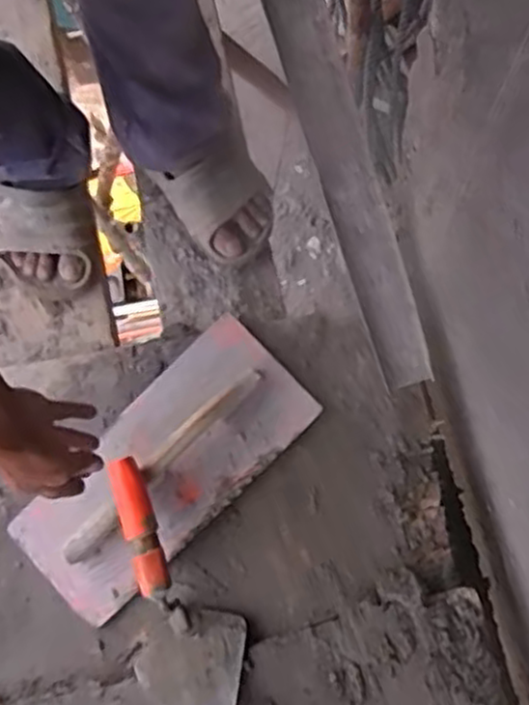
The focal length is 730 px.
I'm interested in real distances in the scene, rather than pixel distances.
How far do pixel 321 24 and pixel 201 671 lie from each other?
630 mm

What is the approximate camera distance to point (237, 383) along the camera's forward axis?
81.4cm

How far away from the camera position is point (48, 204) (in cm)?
84.0

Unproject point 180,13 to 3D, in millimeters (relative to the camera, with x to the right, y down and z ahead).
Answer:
(-76, -313, 659)

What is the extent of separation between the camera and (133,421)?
84.3cm

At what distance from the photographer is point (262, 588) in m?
0.81

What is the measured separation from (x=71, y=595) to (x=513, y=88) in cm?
65.9

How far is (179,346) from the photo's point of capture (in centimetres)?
87.2

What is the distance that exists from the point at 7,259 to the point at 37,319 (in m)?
0.08

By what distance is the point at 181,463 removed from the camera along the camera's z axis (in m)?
0.84

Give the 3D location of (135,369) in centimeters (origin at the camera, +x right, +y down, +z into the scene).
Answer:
(-14.4, 1.5, 87.6)

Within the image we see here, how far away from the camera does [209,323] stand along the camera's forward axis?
0.89 m

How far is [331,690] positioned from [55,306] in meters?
0.52

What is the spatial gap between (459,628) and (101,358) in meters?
0.50

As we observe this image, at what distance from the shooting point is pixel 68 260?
88.6cm

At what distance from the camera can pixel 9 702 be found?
2.631 ft

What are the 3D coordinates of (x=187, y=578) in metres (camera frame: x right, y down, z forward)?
(-0.077, 0.236, 0.824)
